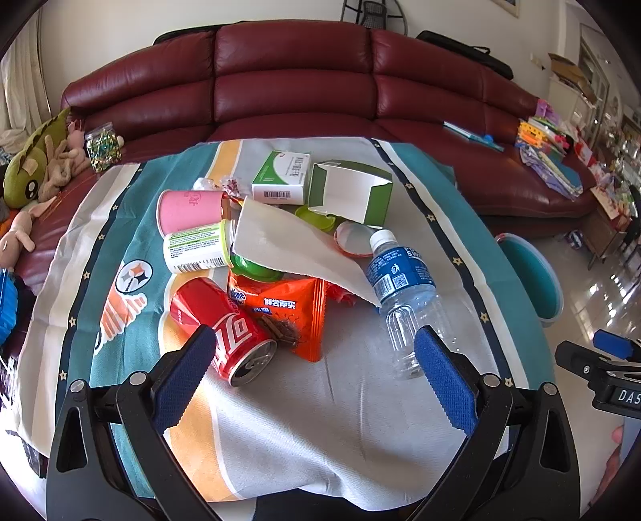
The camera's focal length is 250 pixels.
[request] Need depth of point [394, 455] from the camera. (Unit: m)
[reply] 0.158 metres
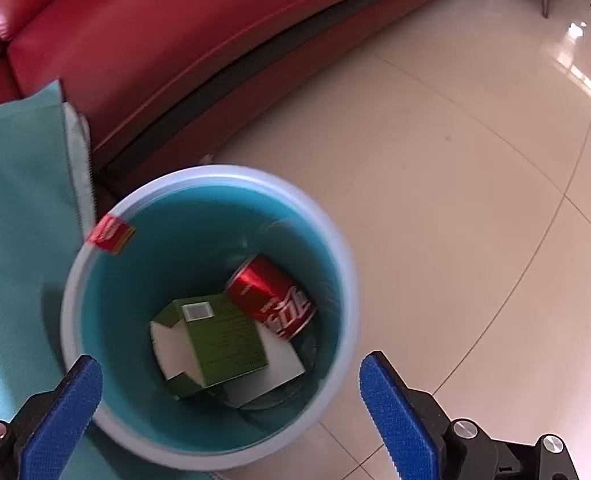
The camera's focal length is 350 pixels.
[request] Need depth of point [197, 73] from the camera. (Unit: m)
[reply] 0.489 metres
